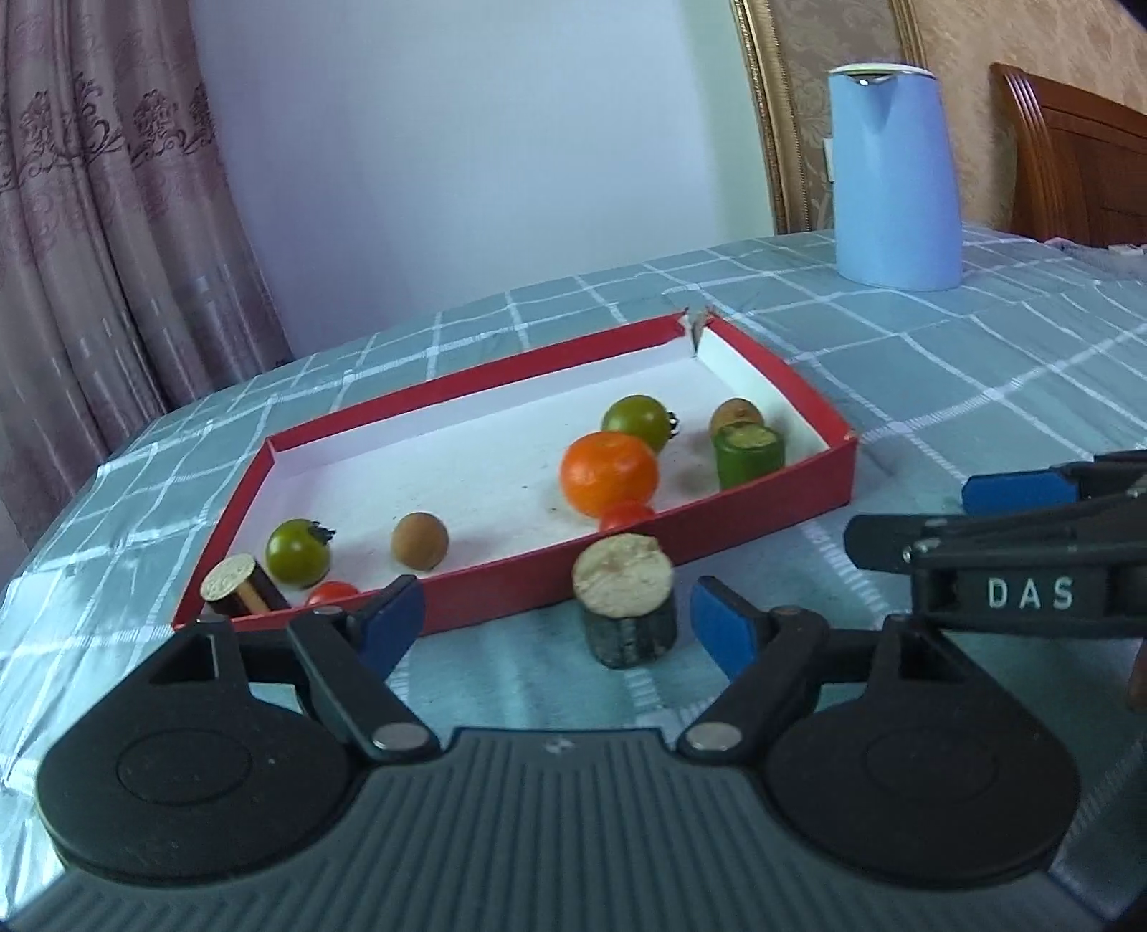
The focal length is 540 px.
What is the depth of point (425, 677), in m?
0.19
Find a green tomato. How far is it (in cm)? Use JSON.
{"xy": [296, 548], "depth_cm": 23.0}
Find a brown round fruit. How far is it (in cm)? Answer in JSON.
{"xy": [420, 542], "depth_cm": 22.9}
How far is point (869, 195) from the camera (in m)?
0.41
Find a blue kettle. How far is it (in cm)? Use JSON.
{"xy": [894, 189], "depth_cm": 39.0}
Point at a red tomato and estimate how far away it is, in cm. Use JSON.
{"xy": [332, 590], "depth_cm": 20.0}
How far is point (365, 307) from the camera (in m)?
1.21
